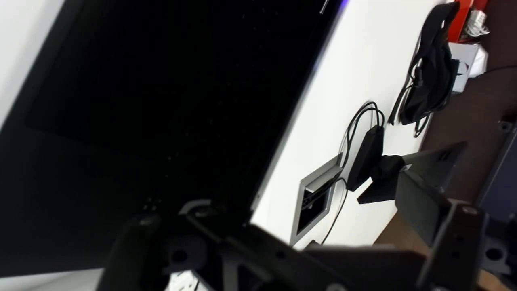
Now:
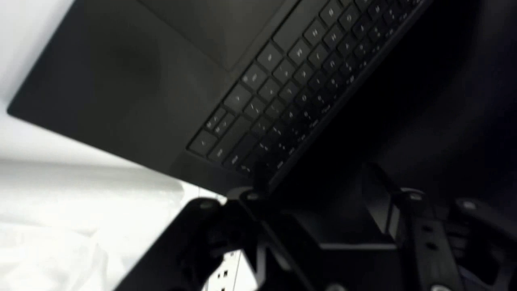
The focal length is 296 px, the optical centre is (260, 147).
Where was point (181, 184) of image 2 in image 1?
hidden
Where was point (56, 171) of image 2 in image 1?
out of view
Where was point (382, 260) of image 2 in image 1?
on the gripper
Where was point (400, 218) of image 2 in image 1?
on the gripper
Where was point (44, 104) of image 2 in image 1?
out of view
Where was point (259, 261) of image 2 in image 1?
on the gripper
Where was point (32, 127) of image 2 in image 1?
out of view
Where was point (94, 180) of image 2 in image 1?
out of view
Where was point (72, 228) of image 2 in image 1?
out of view
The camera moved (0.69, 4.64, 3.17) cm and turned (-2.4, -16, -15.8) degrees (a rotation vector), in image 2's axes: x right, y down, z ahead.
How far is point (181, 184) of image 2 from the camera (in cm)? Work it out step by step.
Same point in image 1: hidden, so can't triangulate
Depth: about 26.9 cm
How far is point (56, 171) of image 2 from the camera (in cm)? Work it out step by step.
Same point in image 1: out of view, so can't triangulate
Depth: about 20.6 cm
